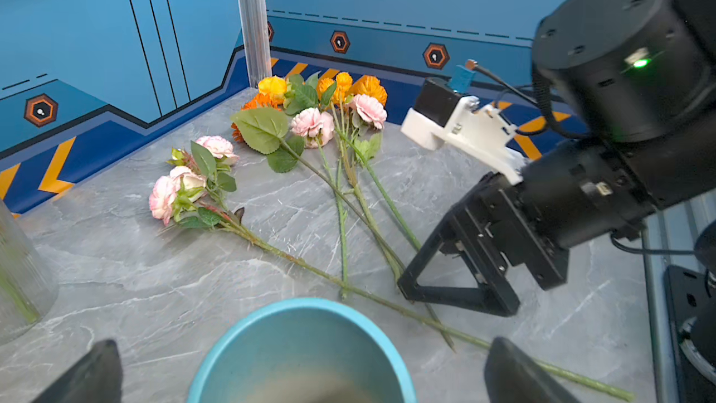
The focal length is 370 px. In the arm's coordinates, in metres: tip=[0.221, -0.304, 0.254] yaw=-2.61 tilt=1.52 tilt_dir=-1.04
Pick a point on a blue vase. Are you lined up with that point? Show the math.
Blue vase: at (297, 338)
Going straight down, the gripper lands: below the picture
Gap right in the picture ≈ -0.002 m
Gap up in the picture ≈ 0.034 m
Picture right, in the arm's axes = (cos(yaw), sin(yaw)) = (cos(-2.61), sin(-2.61)) = (-0.862, -0.507)
Picture up, in the arm's axes = (-sin(yaw), cos(yaw)) = (0.507, -0.862)
Move = gap right × picture right + gap up × picture up = -0.002 × (-0.862, -0.507) + 0.034 × (0.507, -0.862) = (0.019, -0.028) m
Target = tip + move = (0.221, -0.304) + (0.019, -0.028) = (0.240, -0.332) m
Distance to move = √(0.019² + (-0.028)²) = 0.034 m
Lined up (within 0.02 m)? 0.034 ≥ 0.02, so no
